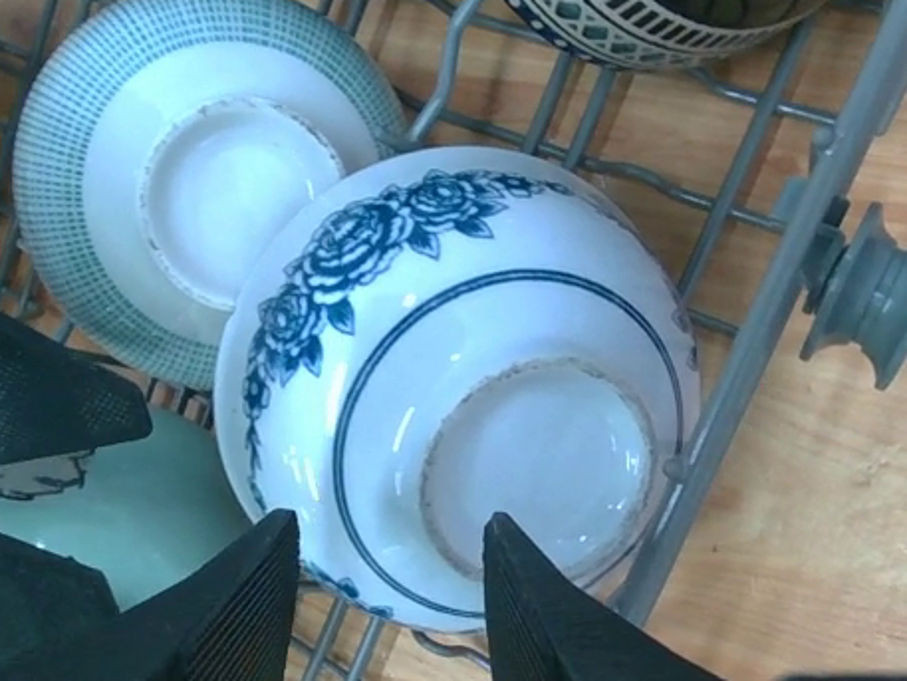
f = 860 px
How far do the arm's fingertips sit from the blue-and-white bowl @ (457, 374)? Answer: ~3.1 cm
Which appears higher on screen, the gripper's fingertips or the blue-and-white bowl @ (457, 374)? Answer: the blue-and-white bowl @ (457, 374)
